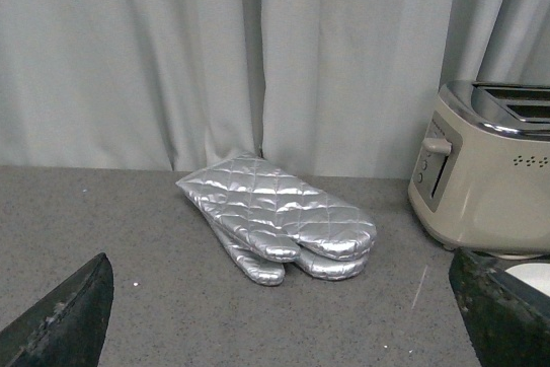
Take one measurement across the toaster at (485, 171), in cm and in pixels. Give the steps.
Actual size ≈ 22.2 cm
Endpoints: (485, 83), (485, 250)
Size in the image = 250 - 83 = 167 px
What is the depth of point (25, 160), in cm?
69.7
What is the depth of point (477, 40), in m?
0.559
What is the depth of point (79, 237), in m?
0.542
